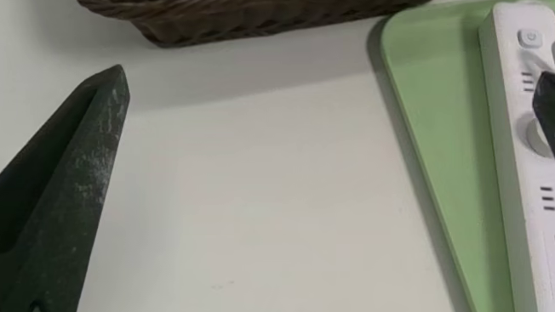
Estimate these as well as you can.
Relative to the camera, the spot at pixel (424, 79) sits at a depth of 16.0 in.
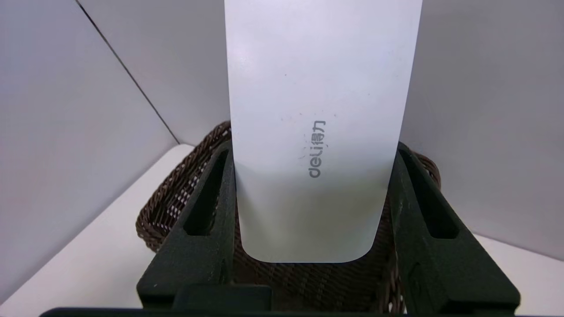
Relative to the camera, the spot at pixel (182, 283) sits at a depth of 2.7 in.
